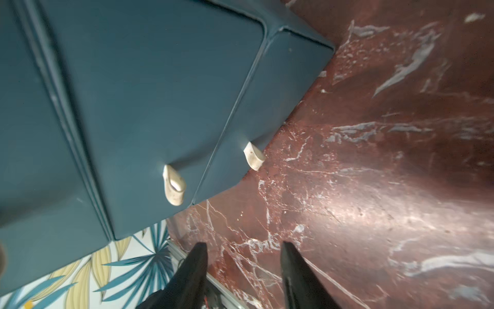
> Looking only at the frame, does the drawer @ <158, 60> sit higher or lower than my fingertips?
higher
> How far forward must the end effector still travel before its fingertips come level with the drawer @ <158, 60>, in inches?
0.2 inches
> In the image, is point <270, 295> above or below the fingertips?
below
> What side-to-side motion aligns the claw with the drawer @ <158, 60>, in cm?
3.0 centimeters to the left
